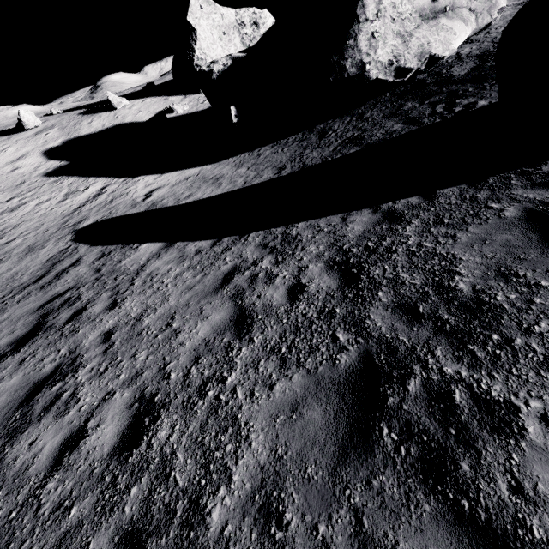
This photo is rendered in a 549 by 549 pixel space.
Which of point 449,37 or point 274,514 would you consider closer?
point 274,514

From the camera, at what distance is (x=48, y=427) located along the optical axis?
4.23 meters

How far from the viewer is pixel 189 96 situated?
30328mm

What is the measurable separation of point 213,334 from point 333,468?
9.63ft

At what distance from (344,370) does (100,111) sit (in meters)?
38.6

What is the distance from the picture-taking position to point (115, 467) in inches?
132

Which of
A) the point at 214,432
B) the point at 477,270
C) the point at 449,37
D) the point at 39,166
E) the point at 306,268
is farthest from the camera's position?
the point at 39,166

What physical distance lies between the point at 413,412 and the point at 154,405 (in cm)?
340

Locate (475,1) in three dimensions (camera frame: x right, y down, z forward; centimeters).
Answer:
(1056, -1435, 1441)

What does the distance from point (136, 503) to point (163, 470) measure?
35cm

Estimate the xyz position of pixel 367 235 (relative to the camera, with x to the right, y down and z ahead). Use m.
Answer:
(2.03, -0.85, 5.97)

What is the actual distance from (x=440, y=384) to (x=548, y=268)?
7.79 feet

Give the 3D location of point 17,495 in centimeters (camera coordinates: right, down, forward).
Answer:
(-323, 278, 345)

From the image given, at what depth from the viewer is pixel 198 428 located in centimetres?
346

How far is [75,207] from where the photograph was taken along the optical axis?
1619 centimetres

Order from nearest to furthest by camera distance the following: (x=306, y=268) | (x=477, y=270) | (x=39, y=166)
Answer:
1. (x=477, y=270)
2. (x=306, y=268)
3. (x=39, y=166)

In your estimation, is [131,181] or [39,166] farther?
[39,166]

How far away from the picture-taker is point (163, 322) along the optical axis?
18.7 feet

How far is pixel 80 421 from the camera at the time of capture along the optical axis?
414 cm

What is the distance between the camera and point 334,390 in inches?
130

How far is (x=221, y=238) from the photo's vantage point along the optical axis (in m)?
8.61

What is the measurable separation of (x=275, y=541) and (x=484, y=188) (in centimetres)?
706
